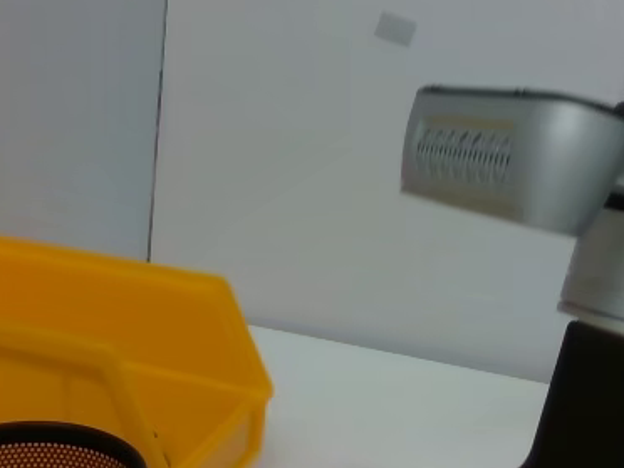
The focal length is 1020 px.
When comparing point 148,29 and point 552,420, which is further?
point 148,29

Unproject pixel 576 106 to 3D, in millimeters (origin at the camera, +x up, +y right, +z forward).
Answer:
(43, 88, 353)

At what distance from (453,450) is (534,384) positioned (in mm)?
156

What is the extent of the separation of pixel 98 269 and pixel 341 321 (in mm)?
327

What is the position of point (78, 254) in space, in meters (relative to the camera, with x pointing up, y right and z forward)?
(-0.012, -0.137, 0.592)

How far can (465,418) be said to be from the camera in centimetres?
73.1

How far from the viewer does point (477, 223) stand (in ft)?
2.721

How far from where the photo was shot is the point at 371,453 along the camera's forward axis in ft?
2.159

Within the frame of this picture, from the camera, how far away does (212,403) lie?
1.889 feet

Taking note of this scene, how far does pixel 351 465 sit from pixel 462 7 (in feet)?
1.203

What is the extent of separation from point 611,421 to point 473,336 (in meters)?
0.461

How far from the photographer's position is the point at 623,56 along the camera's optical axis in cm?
77.8

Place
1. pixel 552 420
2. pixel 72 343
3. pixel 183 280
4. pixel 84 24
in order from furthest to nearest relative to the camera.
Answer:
pixel 84 24, pixel 183 280, pixel 72 343, pixel 552 420

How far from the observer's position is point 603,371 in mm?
389

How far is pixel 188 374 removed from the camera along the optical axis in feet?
1.907

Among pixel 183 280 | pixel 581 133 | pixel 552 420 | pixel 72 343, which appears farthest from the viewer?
pixel 183 280

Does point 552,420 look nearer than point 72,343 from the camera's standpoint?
Yes

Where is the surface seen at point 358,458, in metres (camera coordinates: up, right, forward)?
(-0.141, 0.028, 0.647)

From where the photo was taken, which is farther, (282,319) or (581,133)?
(282,319)

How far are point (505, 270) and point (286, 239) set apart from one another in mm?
181

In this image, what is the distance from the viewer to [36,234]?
71.4cm

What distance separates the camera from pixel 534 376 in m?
0.842

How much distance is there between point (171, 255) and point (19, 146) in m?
0.247
